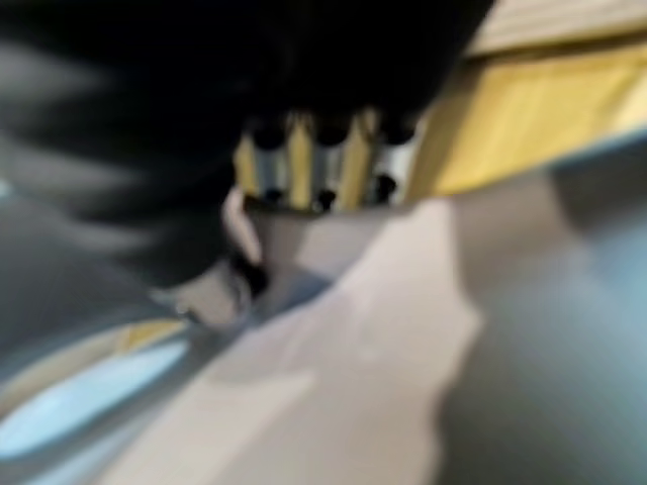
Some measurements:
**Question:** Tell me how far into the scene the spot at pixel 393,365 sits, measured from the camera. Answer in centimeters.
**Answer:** 9.4cm from the camera.

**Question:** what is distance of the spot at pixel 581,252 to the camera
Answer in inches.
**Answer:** 3.7in, roughly.

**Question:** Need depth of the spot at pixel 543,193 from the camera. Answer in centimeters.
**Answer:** The depth is 10.4cm.

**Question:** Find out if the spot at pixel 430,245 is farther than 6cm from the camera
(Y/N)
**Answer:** Y.

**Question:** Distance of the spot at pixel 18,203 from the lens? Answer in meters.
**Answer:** Close to 0.134m.

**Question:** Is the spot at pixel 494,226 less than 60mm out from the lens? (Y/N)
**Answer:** N.

